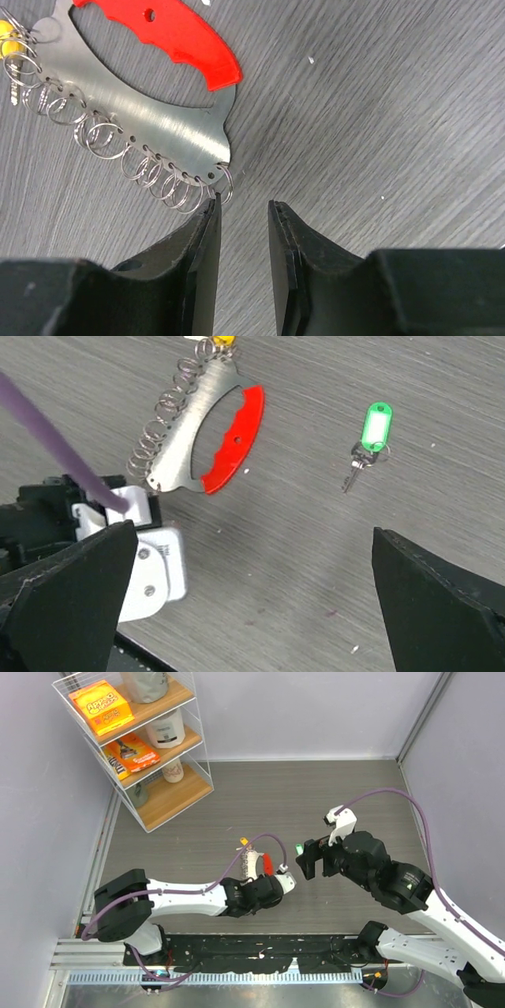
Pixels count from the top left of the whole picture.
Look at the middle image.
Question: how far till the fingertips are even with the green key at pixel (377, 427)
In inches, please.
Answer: Roughly 8.3 inches.

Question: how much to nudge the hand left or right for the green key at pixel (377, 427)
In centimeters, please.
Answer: Right 11.1 centimeters.

